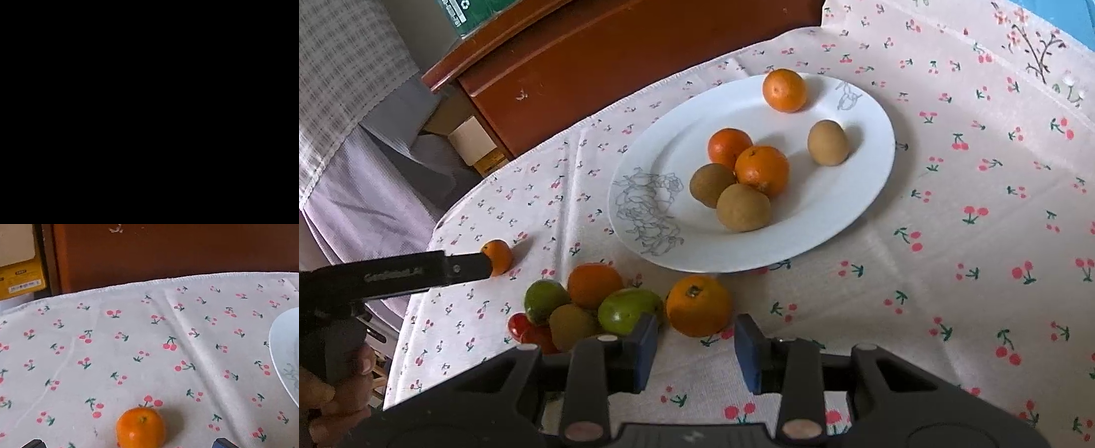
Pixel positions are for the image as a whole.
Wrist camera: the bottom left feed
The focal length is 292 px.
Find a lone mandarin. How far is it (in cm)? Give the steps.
Location: (141, 430)
Endpoints: (115, 434), (165, 427)
Apparent span = sqrt((165 - 115)^2 + (434 - 427)^2) = 50 px
True span ≈ 3.2 cm
Distance from the camera = focal length * true span / apparent span = 292 * 3.2 / 50 = 18.7 cm
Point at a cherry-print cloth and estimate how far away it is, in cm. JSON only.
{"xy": [67, 353], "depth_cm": 25.3}
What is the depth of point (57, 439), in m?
0.197
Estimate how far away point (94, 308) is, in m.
0.294
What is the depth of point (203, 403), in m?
0.221
